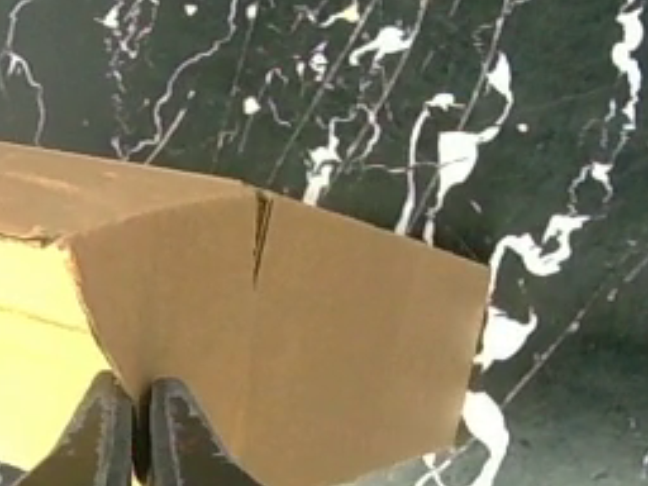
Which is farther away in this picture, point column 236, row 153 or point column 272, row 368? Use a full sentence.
Looking at point column 236, row 153 and point column 272, row 368, the one further back is point column 236, row 153.

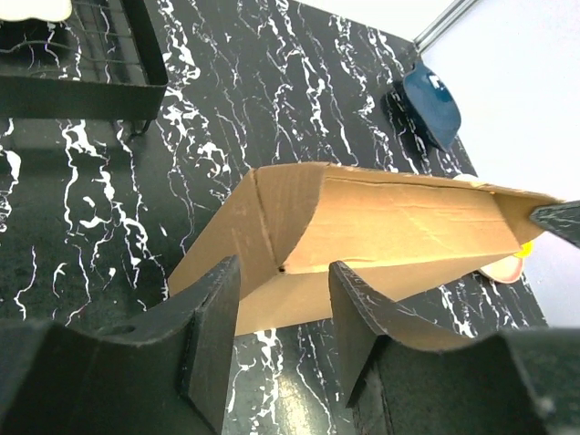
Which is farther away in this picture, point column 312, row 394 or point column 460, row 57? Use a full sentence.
Looking at point column 312, row 394 and point column 460, row 57, the one further back is point column 460, row 57.

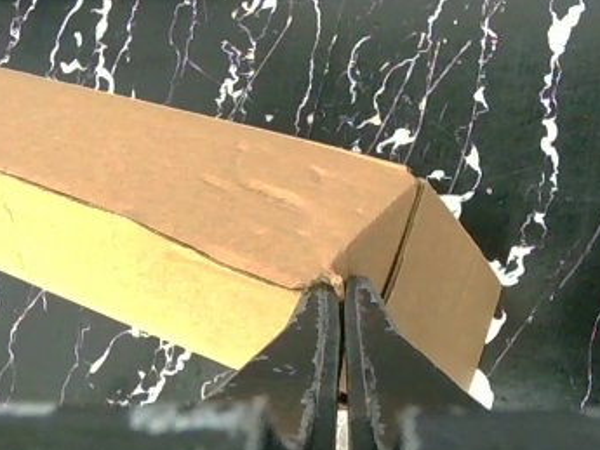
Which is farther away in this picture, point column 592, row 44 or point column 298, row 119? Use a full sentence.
Looking at point column 592, row 44 and point column 298, row 119, the one further back is point column 298, row 119.

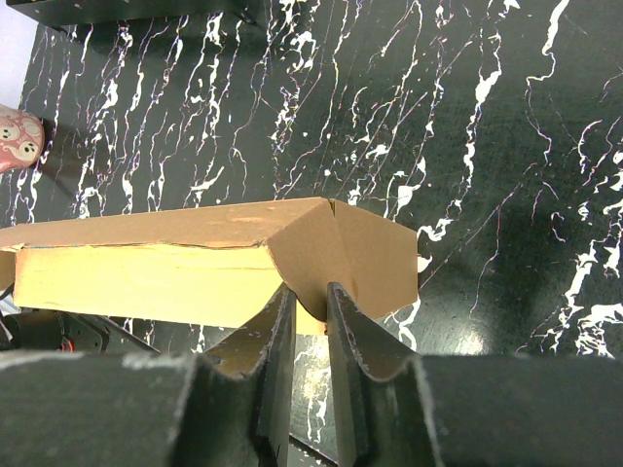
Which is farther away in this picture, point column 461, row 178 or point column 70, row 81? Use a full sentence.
Looking at point column 461, row 178 and point column 70, row 81, the one further back is point column 70, row 81.

